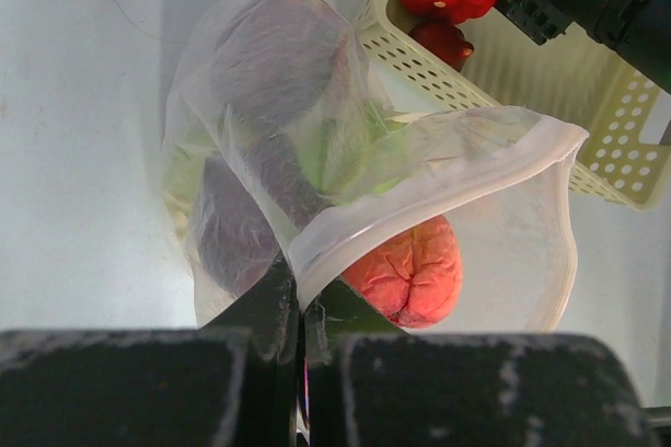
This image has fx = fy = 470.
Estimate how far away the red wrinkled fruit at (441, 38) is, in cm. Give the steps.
Real span ≈ 4.6 cm
Edge pixels: (420, 23), (468, 57)
Span in the image = √((468 - 420)² + (57 - 23)²) = 59 px
Distance from the camera = focal length · real span / span in the image = 470 · 4.6 / 59 = 36.6 cm
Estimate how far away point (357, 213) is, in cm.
11.1
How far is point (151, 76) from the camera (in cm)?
33.8
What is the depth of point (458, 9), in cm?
34.8
